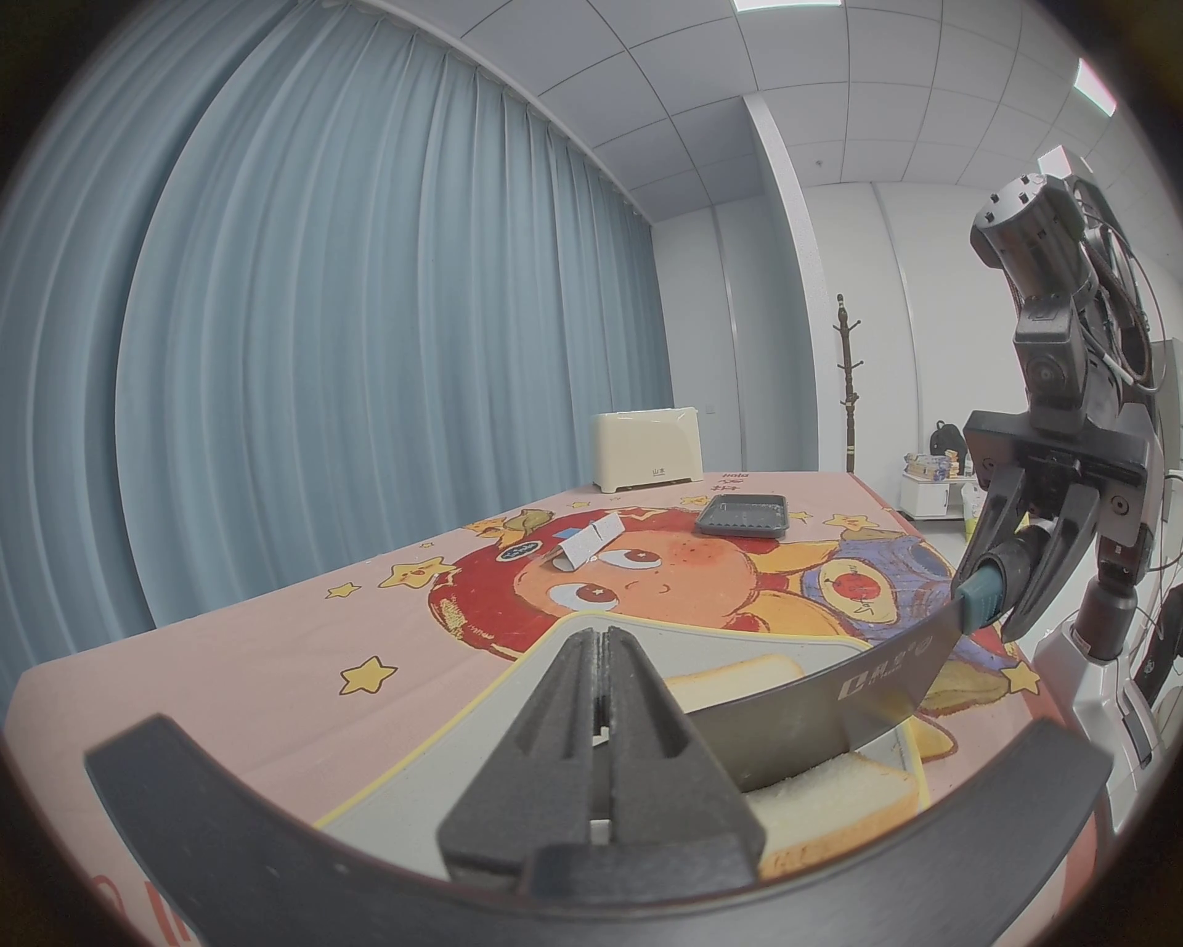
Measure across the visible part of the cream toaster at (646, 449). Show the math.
Real size ≈ 23.0 cm
Edges: (593, 454), (700, 444)
Size in the image = sqrt((700 - 593)^2 + (454 - 444)^2) = 107 px
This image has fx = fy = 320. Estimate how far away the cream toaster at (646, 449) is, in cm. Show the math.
Distance from the camera = focal length * real size / size in the image = 320 * 23.0 / 107 = 68.8 cm
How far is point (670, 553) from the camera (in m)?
0.318
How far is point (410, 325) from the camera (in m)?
0.864
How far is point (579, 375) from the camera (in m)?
1.644
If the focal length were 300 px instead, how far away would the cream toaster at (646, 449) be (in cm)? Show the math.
Distance from the camera = focal length * real size / size in the image = 300 * 23.0 / 107 = 64.5 cm
